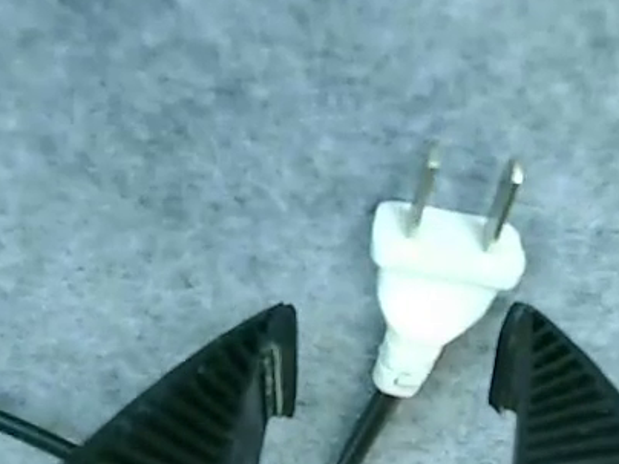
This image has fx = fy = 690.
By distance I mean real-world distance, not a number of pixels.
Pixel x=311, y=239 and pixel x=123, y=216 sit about 33 mm from each other.
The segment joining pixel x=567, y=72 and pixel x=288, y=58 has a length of 41 mm.
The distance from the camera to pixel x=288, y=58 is 101 mm.
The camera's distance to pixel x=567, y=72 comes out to 97 mm.
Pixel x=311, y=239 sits 120 mm from the camera.
